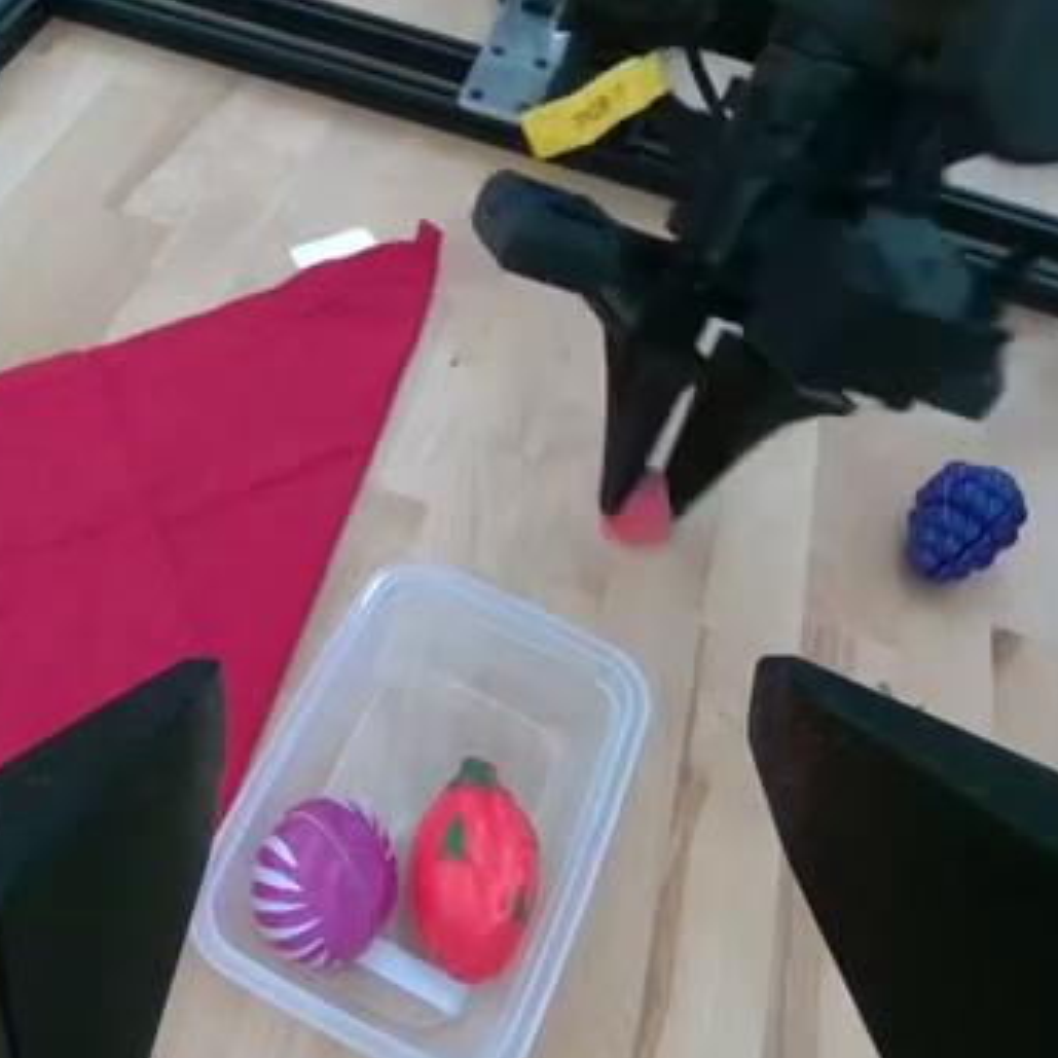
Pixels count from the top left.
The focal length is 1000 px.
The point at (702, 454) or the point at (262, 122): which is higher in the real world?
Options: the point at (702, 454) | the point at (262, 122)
the point at (702, 454)
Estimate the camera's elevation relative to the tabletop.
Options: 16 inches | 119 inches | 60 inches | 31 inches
16 inches
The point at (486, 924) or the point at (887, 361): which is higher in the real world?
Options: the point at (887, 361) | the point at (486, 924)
the point at (887, 361)
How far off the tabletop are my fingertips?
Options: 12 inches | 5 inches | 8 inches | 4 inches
12 inches
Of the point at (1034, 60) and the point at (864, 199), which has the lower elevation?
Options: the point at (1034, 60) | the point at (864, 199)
the point at (864, 199)
